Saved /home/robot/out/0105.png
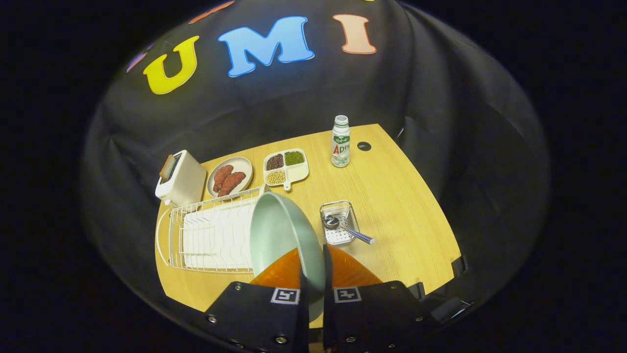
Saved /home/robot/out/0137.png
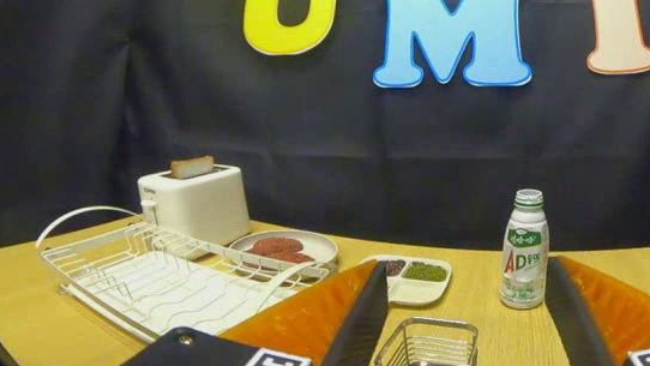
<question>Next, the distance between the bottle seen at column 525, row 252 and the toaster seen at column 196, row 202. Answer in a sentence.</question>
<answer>The bottle seen at column 525, row 252 and the toaster seen at column 196, row 202 sit about 0.551 m from each other.</answer>
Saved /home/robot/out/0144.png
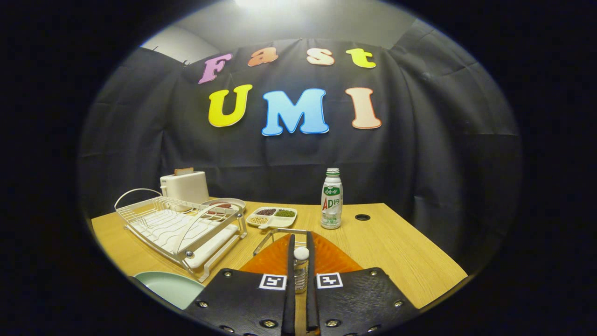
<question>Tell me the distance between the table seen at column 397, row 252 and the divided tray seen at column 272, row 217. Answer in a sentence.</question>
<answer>The distance separating the table seen at column 397, row 252 and the divided tray seen at column 272, row 217 is roughly 0.394 m.</answer>
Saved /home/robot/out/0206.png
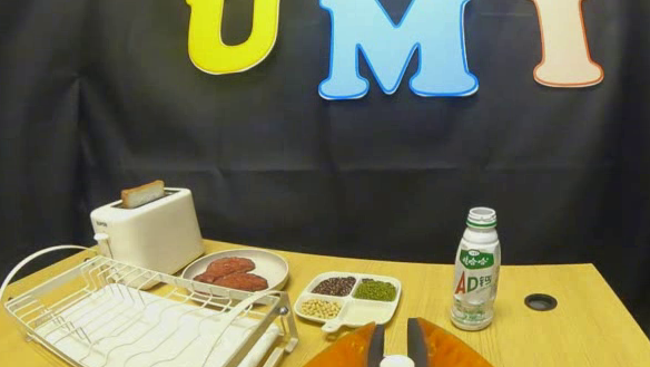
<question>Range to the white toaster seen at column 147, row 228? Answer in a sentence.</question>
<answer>The camera depth at the white toaster seen at column 147, row 228 is 0.606 m.</answer>
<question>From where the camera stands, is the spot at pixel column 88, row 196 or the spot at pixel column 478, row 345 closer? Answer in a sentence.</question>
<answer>Of the spot at pixel column 88, row 196 and the spot at pixel column 478, row 345, the shallower in depth is the spot at pixel column 478, row 345.</answer>
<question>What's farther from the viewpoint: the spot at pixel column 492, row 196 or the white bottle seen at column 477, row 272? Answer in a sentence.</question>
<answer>Of the spot at pixel column 492, row 196 and the white bottle seen at column 477, row 272, the one with the larger depth is the spot at pixel column 492, row 196.</answer>
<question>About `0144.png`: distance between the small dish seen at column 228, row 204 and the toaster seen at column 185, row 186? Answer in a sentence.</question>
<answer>The small dish seen at column 228, row 204 and the toaster seen at column 185, row 186 sit about 0.211 m from each other.</answer>
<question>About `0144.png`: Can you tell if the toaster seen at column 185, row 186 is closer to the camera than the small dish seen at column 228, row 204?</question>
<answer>yes</answer>
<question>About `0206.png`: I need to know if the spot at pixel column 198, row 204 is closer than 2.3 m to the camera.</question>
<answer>yes</answer>
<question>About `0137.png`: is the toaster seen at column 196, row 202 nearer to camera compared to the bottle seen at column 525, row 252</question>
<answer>no</answer>
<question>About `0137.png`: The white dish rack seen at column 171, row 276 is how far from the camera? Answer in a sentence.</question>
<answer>The distance from the camera to the white dish rack seen at column 171, row 276 comes out to 0.608 m.</answer>
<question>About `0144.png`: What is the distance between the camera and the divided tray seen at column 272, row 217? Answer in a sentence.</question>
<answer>Measured from the camera, the divided tray seen at column 272, row 217 is 0.484 m away.</answer>
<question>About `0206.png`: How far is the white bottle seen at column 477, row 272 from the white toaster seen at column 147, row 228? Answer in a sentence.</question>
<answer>Measured point to point, the white bottle seen at column 477, row 272 and the white toaster seen at column 147, row 228 are 0.550 m apart.</answer>
